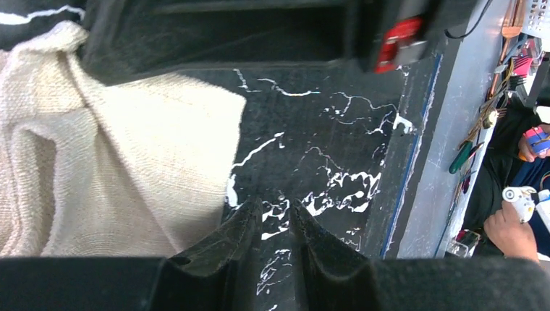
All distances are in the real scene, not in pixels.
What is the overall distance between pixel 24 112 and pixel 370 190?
272mm

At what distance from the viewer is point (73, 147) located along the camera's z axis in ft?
0.320

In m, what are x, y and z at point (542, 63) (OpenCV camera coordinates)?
(0.719, -0.248, 0.828)

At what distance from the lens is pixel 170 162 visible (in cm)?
11.6

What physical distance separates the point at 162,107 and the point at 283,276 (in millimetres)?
163

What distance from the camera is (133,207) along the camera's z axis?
0.118 metres

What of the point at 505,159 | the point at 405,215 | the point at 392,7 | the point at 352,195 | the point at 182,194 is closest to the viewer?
the point at 392,7

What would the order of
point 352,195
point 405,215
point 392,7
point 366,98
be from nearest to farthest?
point 392,7, point 366,98, point 352,195, point 405,215

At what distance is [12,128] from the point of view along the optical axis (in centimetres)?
8.8

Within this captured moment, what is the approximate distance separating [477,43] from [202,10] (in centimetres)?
47.6

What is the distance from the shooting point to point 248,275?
3.92 inches

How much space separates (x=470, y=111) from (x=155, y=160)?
0.544 metres

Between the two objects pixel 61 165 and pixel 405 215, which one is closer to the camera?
pixel 61 165

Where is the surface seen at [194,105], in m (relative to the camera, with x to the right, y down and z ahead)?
(-0.031, -0.019, 0.120)

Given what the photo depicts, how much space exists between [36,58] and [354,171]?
8.95 inches

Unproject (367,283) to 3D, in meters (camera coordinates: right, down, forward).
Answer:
(0.011, 0.015, 0.036)

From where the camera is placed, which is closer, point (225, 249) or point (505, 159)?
point (225, 249)

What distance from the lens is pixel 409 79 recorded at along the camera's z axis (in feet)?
0.972

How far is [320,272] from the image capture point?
0.197 ft

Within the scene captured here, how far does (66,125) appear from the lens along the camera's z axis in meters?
0.095

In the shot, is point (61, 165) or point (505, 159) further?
point (505, 159)

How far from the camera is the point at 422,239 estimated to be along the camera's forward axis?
508 millimetres

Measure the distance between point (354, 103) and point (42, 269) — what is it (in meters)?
0.225
